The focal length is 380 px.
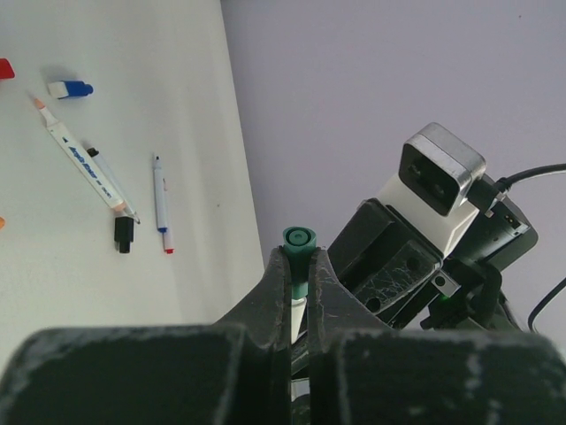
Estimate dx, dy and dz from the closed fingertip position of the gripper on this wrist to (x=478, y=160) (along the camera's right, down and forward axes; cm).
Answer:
(9.7, -4.6, 4.8)

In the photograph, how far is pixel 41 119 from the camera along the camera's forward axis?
0.980 ft

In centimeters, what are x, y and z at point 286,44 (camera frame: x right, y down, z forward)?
(0.9, -34.4, 78.0)

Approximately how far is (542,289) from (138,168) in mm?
756

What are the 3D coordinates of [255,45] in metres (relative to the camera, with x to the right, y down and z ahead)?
(-0.057, -0.347, 0.794)

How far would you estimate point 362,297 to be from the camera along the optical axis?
8.53 inches

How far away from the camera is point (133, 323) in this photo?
1.190 ft

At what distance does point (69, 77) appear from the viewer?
1.095 ft

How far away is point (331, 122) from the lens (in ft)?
2.54

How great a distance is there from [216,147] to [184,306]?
0.901 ft

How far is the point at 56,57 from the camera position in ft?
1.06

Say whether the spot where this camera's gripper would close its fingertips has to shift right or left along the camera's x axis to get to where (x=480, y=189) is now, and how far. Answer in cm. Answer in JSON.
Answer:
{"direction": "right", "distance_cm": 9.9}

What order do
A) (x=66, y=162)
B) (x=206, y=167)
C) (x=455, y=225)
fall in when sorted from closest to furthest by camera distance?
(x=455, y=225) < (x=66, y=162) < (x=206, y=167)

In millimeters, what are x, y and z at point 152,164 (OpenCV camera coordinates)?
(-146, -54, 437)

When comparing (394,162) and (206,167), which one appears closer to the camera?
(206,167)

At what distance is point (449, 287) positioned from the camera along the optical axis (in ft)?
0.71

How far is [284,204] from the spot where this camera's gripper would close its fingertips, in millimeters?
657

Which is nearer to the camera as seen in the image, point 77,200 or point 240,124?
point 77,200

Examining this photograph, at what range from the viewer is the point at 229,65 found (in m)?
0.75

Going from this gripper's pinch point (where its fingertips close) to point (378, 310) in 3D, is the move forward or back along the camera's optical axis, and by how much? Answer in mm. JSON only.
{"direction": "forward", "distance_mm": 62}

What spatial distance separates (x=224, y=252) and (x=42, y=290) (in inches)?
12.72

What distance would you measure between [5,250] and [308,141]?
604mm

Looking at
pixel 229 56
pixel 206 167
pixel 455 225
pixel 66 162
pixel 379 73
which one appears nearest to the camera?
pixel 455 225

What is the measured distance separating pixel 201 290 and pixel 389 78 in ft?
1.78

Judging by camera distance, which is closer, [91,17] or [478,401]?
[478,401]

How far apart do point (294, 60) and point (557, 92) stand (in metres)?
0.51

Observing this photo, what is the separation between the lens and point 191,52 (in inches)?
23.04
